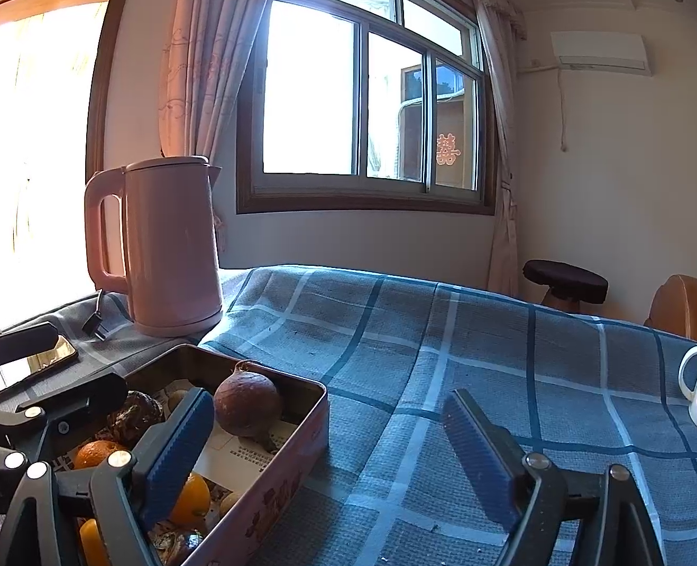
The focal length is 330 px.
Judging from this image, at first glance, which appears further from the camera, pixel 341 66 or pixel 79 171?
pixel 341 66

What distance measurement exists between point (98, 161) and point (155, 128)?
0.739 ft

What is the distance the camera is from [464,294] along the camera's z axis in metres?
0.400

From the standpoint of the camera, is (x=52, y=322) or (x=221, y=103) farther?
(x=221, y=103)

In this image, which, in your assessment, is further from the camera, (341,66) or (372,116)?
(372,116)

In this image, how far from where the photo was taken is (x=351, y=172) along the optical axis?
1497mm

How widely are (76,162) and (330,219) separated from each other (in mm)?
1050

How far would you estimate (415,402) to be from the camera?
0.272m

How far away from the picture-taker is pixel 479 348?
13.68 inches

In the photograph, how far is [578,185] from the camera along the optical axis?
1867mm

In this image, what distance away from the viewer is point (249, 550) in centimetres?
12.2

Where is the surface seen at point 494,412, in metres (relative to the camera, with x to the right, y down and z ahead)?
(0.135, 0.115, 0.258)

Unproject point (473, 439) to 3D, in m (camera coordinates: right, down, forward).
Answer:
(0.037, 0.045, 0.082)

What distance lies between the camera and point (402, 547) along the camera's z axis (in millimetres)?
136

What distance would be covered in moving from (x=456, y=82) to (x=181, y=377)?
2356mm

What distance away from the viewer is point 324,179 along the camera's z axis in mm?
1376

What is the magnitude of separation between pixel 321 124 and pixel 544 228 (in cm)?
182.4

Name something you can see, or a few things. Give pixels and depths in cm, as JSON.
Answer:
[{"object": "passion fruit", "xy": [247, 403], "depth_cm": 20.1}, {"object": "tin", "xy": [269, 488], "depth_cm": 14.3}]
